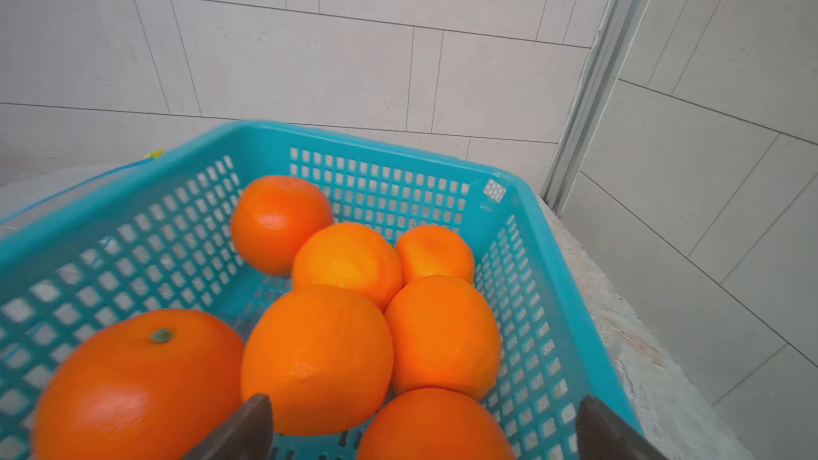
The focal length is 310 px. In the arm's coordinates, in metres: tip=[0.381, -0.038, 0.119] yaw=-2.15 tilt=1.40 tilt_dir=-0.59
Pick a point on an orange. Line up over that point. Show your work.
Orange: at (319, 358)
Going straight down, the gripper lands at: (416, 459)
Error right in the picture ≈ -0.045 m
Error up in the picture ≈ 0.031 m
Picture right, in the arm's axes = (cos(yaw), sin(yaw)) = (cos(-2.15), sin(-2.15)) = (-0.547, -0.837)
Picture up, in the arm's axes = (-sin(yaw), cos(yaw)) = (0.837, -0.547)
Move = error right * picture right + error up * picture up = -0.045 * (-0.547, -0.837) + 0.031 * (0.837, -0.547) = (0.051, 0.021) m
Target = tip + move = (0.381, -0.038) + (0.051, 0.021) = (0.432, -0.017) m
Length of the move = sqrt(0.051^2 + 0.021^2) = 0.055 m
Lined up before the move (within 0.02 m)? 0.055 >= 0.02, so no
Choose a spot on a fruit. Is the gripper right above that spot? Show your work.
Fruit: at (282, 209)
Going straight down, the gripper lands at: (416, 459)
Error right in the picture ≈ -0.101 m
Error up in the picture ≈ 0.136 m
Picture right, in the arm's axes = (cos(yaw), sin(yaw)) = (cos(-2.15), sin(-2.15)) = (-0.547, -0.837)
Picture up, in the arm's axes = (-sin(yaw), cos(yaw)) = (0.837, -0.547)
Move = error right * picture right + error up * picture up = -0.101 * (-0.547, -0.837) + 0.136 * (0.837, -0.547) = (0.169, 0.010) m
Target = tip + move = (0.381, -0.038) + (0.169, 0.010) = (0.550, -0.028) m
Length of the move = sqrt(0.169^2 + 0.010^2) = 0.169 m
Lined up (within 0.02 m)? 0.169 >= 0.02, so no
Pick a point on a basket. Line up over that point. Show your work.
Basket: at (132, 251)
Going straight down, the gripper lands at: (416, 459)
Error right in the picture ≈ -0.171 m
Error up in the picture ≈ 0.089 m
Picture right, in the arm's axes = (cos(yaw), sin(yaw)) = (cos(-2.15), sin(-2.15)) = (-0.547, -0.837)
Picture up, in the arm's axes = (-sin(yaw), cos(yaw)) = (0.837, -0.547)
Move = error right * picture right + error up * picture up = -0.171 * (-0.547, -0.837) + 0.089 * (0.837, -0.547) = (0.168, 0.094) m
Target = tip + move = (0.381, -0.038) + (0.168, 0.094) = (0.549, 0.056) m
Length of the move = sqrt(0.168^2 + 0.094^2) = 0.193 m
Lined up before the move (within 0.02 m)? 0.193 >= 0.02, so no
